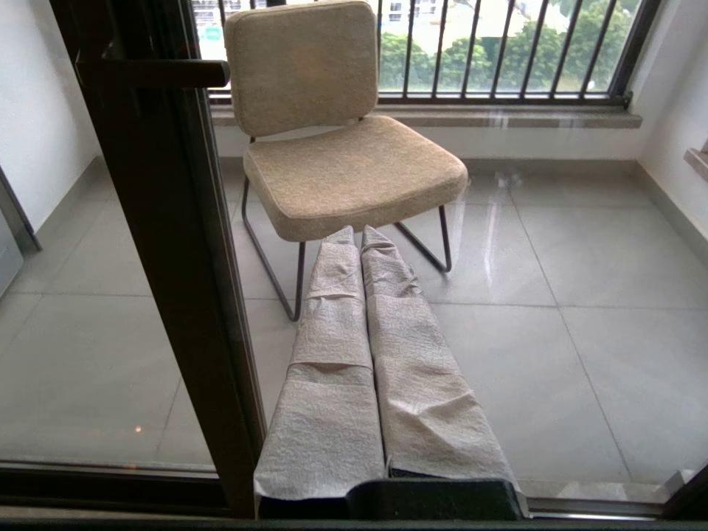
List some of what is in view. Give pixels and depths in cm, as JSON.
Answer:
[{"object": "lever handle", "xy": [154, 73], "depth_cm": 33.8}]

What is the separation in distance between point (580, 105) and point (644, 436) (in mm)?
1367

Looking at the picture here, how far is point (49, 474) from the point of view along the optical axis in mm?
1011

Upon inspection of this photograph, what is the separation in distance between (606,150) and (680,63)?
0.374 meters

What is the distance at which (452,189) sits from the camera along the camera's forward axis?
1385 millimetres

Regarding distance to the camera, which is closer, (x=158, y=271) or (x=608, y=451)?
(x=158, y=271)

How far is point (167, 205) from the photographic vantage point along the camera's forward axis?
478mm

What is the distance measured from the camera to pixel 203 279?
547 millimetres

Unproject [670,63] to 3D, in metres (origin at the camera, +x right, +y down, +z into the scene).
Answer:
(1.173, -0.755, 1.882)

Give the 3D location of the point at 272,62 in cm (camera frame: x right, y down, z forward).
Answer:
(-25.4, -62.7, 147.7)

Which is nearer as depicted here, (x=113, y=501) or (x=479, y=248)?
(x=113, y=501)

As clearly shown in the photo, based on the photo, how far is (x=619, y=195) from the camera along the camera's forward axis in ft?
6.415

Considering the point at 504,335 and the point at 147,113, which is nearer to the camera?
the point at 147,113

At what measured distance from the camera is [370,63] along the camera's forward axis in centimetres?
159.7

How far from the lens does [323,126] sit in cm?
165.9

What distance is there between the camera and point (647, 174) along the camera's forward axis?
2.069 m

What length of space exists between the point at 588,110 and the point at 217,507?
6.439 ft

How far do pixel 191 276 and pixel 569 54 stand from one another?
1921mm
